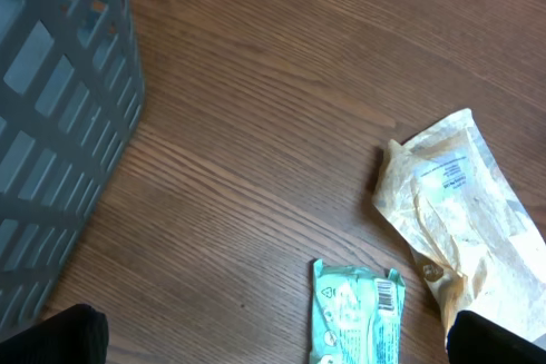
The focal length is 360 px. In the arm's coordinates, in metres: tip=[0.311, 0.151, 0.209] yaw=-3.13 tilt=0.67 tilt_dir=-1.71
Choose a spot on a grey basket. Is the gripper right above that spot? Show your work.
Grey basket: pixel (30, 87)
Where the gripper would land: (240, 290)
Error right in the picture ≈ -0.091 m
Error up in the picture ≈ 0.085 m
Picture right, in the arm's axes = (cos(yaw), sin(yaw)) = (cos(-3.13), sin(-3.13)) = (-1.000, -0.012)
Picture up, in the arm's axes = (-sin(yaw), cos(yaw)) = (0.012, -1.000)
Move = error right × picture right + error up × picture up = -0.091 × (-1.000, -0.012) + 0.085 × (0.012, -1.000) = (0.092, -0.084) m
Goal = tip + move = (0.311, 0.151) + (0.092, -0.084) = (0.403, 0.067) m
Length of the move = √(0.092² + (-0.084)²) = 0.125 m
Lined up (within 0.02 m)? 0.125 ≥ 0.02, so no
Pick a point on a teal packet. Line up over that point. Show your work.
Teal packet: pixel (357, 305)
Where the gripper would land: (240, 290)
Error right in the picture ≈ 0.094 m
Error up in the picture ≈ -0.011 m
Picture right, in the arm's axes = (cos(yaw), sin(yaw)) = (cos(-3.13), sin(-3.13)) = (-1.000, -0.012)
Picture up, in the arm's axes = (-sin(yaw), cos(yaw)) = (0.012, -1.000)
Move = error right × picture right + error up × picture up = 0.094 × (-1.000, -0.012) + (-0.011) × (0.012, -1.000) = (-0.094, 0.010) m
Goal = tip + move = (0.311, 0.151) + (-0.094, 0.010) = (0.217, 0.161) m
Length of the move = √((-0.094)² + 0.010²) = 0.095 m
Already lined up (within 0.02 m)? 0.095 ≥ 0.02, so no
